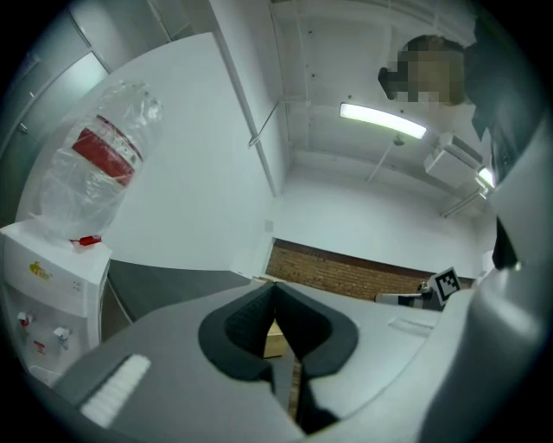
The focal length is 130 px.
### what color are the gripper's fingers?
the gripper's fingers are black.

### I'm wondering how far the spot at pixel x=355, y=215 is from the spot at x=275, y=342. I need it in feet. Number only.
7.7

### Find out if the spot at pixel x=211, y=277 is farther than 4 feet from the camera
Nope

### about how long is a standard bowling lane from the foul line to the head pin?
60 feet, about 18.3 m

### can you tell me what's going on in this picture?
it's a wide fisheye view from a gripper in a white-walled room, with a water dispenser on the left, a lit ceiling light and a person at the upper right whose face is blurred.

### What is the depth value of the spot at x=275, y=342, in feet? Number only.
0.9

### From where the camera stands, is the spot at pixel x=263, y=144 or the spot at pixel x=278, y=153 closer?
spot at pixel x=263, y=144

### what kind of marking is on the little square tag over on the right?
a black and white blocky pattern

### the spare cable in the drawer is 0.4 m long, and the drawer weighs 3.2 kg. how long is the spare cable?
0.4 m

